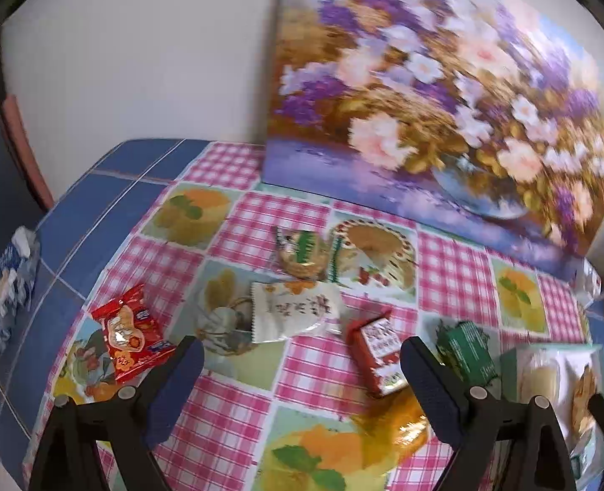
Find which of the green packet located at (x=465, y=349) and point (x=360, y=476) lies farther from the camera. Answer: The green packet located at (x=465, y=349)
Find which of the round green-banded snack located at (x=302, y=252) and the yellow-orange wrapper located at (x=394, y=425) lies farther from the camera. Answer: The round green-banded snack
Find which of point (x=372, y=205) and the small red box-shaped packet located at (x=379, y=351) lies farther from the camera. Answer: Point (x=372, y=205)
Find which of point (x=403, y=148) and the checked tablecloth located at (x=327, y=370) lies farther from the camera. Answer: Point (x=403, y=148)
Find which of point (x=347, y=370) and point (x=387, y=125) lies farther from the camera. Answer: Point (x=387, y=125)
